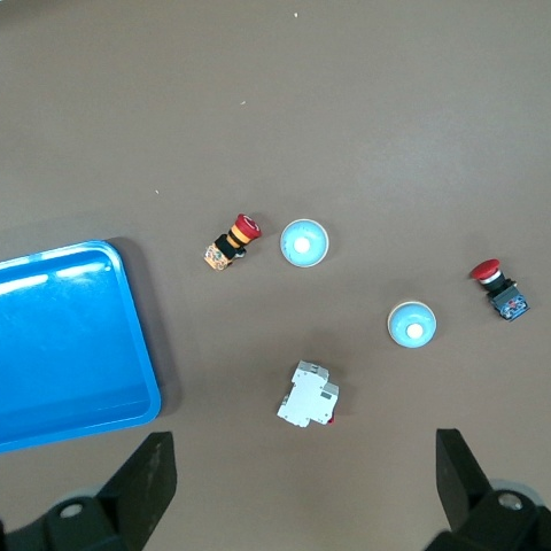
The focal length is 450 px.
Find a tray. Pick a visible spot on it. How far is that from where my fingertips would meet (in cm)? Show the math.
Where the fingertips would meet: at (305, 439), depth ≈ 16.4 cm
Tray: at (57, 362), depth ≈ 64.2 cm
Forward = object depth - fingertip depth = 64.2 - 16.4 = 47.8 cm
Right of the fingertips ≈ -39.2 cm
Down from the fingertips ≈ 6.4 cm
Distance = √(forward² + right² + down²) = √(47.8² + (-39.2)² + 6.4²) = 62.1 cm
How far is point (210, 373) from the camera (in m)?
0.63
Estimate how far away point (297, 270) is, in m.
0.61
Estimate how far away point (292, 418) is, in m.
0.60
